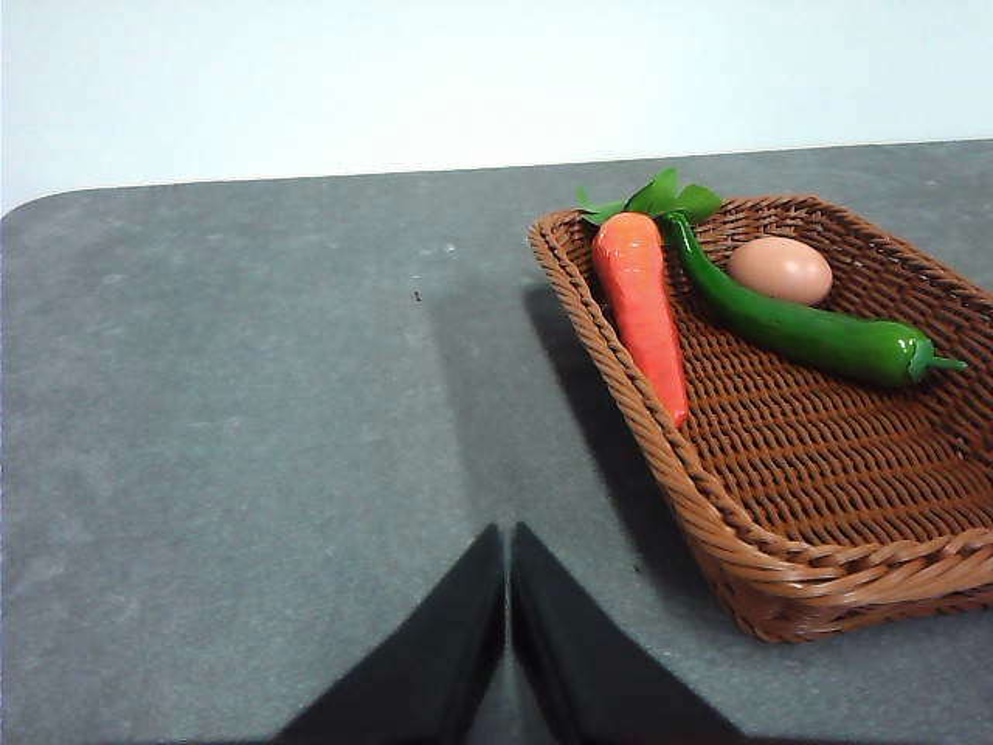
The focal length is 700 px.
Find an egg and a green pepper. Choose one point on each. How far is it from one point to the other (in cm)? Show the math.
Egg: pixel (781, 270), depth ≈ 40.4 cm
Green pepper: pixel (799, 328), depth ≈ 36.4 cm
Gap in the image plane ≈ 3.6 cm
Depth gap = 40.4 − 36.4 = 4.0 cm
Straight-line distance = √(gap in the image plane² + depth gap²) = √(3.6² + 4.0²) = 5.4 cm
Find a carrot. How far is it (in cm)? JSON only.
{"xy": [643, 304], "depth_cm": 35.9}
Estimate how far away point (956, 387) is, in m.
0.33
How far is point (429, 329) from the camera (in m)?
0.44
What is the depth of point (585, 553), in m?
0.28
